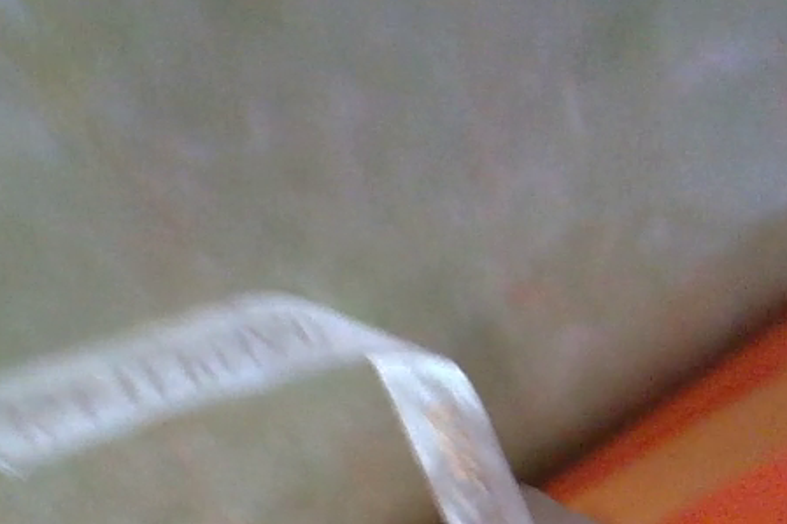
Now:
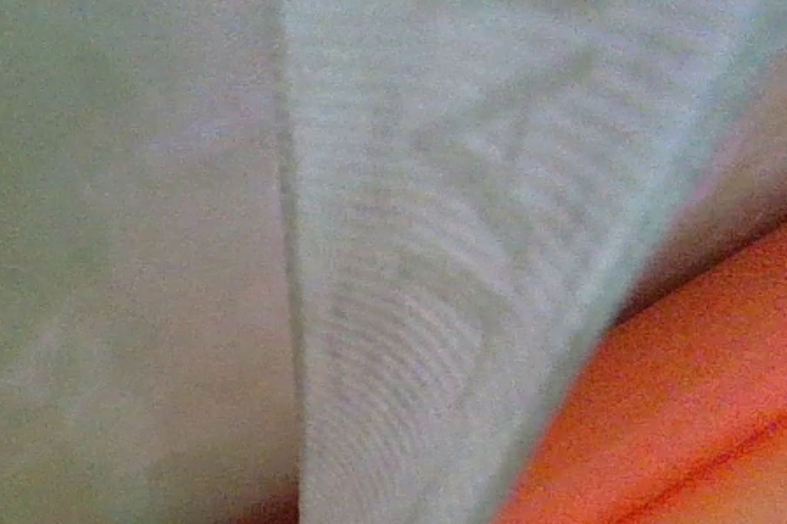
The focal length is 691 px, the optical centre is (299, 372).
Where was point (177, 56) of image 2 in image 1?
[534, 346]
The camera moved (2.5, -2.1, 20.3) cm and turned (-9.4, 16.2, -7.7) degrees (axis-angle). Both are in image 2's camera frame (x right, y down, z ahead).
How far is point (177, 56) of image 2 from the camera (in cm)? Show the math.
In image 1: (534, 346)
Lens distortion: small
With the camera's turn undone = (534, 346) rotated by (9.4, -16.2, 7.7) degrees = (341, 253)
Shift in y = 253 − 56 = 197 px
Pixels from centre = 253 − 372 = -119 px
Depth = (focal length × move down − pixels from centre × move ahead) / shift = (691 × (-2.1) − (-119) × 20.3) / 197 = (-1451.1 − (-2415.7)) / 197 = 964.6 / 197 = 4.9 cm
